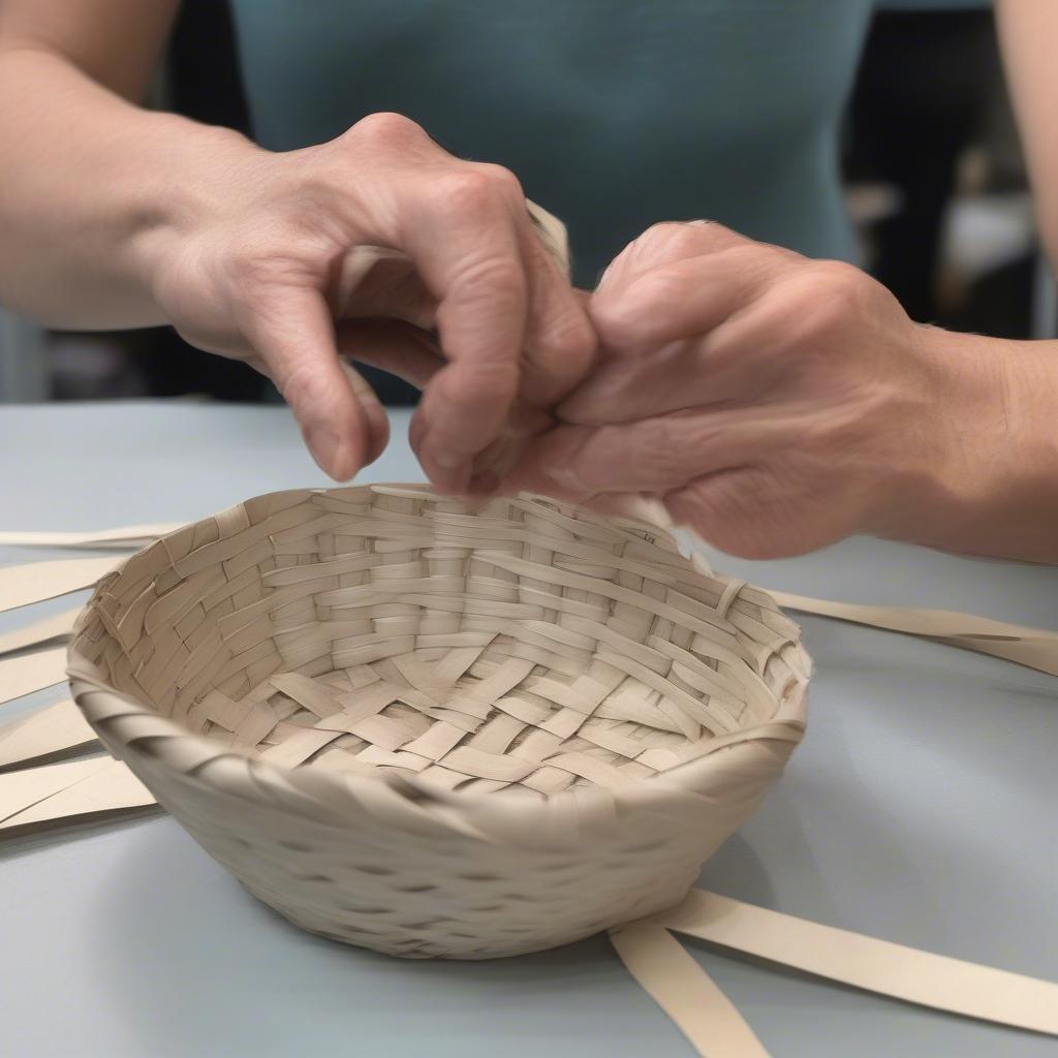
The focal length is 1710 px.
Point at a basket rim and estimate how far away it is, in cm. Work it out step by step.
Pixel: (410, 789)
Endpoints: (78, 705), (797, 742)
Span in pixels = √((797 - 78)² + (742 - 705)²) = 720 px
Real span ≈ 14.5 cm
Depth = focal length × real span / span in pixels = 1710 × 14.5 / 720 = 34.4 cm
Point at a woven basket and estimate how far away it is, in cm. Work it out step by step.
Pixel: (440, 713)
Endpoints: (70, 671), (795, 745)
Span in pixels = √((795 - 70)² + (745 - 671)²) = 729 px
Real span ≈ 20.0 cm
Depth = focal length × real span / span in pixels = 1710 × 20.0 / 729 = 46.9 cm
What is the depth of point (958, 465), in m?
0.429
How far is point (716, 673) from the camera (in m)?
0.471
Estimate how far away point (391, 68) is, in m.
0.671
